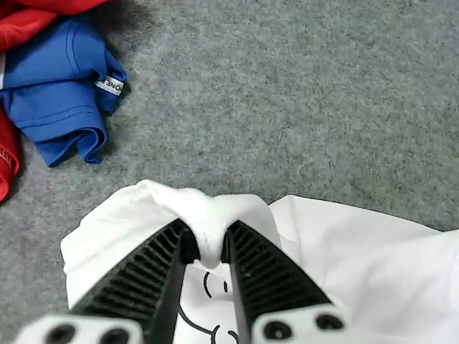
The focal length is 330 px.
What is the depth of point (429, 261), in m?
0.21
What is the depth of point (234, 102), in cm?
26.8
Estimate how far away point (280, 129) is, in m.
0.26
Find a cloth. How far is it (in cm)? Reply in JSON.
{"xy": [58, 66], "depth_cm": 24.6}
